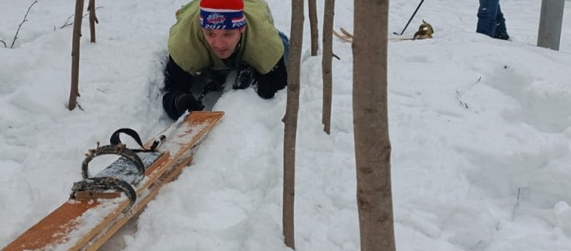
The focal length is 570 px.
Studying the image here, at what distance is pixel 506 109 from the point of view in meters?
3.04

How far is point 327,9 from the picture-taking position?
2896 mm

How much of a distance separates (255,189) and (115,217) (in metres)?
0.67

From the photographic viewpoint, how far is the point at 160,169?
2385 millimetres

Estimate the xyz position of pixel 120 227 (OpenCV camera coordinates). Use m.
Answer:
(-0.59, 0.36, 2.01)

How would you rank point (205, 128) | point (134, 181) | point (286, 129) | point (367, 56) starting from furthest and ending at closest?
point (205, 128)
point (134, 181)
point (286, 129)
point (367, 56)

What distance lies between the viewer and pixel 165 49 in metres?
4.12

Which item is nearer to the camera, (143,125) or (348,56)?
(143,125)

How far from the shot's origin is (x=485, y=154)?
2.67 meters

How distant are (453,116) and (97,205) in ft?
6.01

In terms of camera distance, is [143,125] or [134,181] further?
[143,125]

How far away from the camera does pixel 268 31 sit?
3.63m

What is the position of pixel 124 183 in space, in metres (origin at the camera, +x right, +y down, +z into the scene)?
(-0.60, 0.22, 2.08)

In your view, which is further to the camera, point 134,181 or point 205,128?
point 205,128

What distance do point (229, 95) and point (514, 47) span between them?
1840 mm

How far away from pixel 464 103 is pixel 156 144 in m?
1.61

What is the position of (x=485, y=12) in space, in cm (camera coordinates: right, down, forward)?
(160, -92, 485)

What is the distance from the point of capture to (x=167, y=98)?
3.40 metres

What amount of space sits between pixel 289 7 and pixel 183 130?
11.4 ft

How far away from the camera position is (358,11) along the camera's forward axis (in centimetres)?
105

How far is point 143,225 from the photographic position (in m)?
2.07

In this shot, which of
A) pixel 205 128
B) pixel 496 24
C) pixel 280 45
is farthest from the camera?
pixel 496 24

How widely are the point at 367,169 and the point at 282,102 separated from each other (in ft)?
7.44
